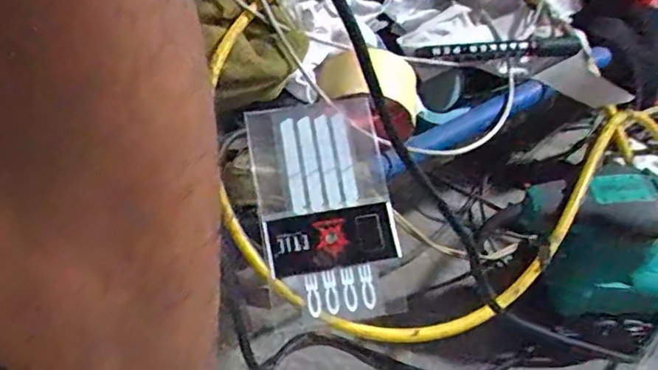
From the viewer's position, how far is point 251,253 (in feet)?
1.25

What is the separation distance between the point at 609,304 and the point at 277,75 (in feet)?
1.07

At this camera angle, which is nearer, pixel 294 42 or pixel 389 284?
pixel 294 42

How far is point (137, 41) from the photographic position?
16.8cm

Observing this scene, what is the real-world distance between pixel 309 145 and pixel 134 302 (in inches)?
8.06

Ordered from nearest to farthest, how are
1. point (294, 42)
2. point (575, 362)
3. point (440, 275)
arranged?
point (294, 42)
point (575, 362)
point (440, 275)

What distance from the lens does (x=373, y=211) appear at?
404 mm

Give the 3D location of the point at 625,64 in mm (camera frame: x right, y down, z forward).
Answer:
(304, -124, 602)

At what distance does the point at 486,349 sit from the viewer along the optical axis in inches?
19.82

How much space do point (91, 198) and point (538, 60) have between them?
0.44 metres

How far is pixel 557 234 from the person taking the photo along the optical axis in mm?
425

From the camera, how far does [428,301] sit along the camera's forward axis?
566 mm

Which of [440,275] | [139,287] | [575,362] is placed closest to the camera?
[139,287]

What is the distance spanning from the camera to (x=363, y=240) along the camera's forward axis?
400 millimetres

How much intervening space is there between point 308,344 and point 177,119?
14.99 inches

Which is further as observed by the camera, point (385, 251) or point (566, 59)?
point (566, 59)

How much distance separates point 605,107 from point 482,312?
23.9 cm

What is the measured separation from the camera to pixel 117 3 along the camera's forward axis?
160 millimetres

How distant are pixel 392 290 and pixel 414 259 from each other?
0.127 ft

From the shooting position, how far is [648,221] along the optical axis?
44.6 cm

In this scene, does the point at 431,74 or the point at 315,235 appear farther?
the point at 431,74

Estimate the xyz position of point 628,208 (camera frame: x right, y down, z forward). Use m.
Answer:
(0.228, 0.018, 0.447)

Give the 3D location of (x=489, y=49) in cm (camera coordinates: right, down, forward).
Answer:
(14.0, -11.9, 51.3)
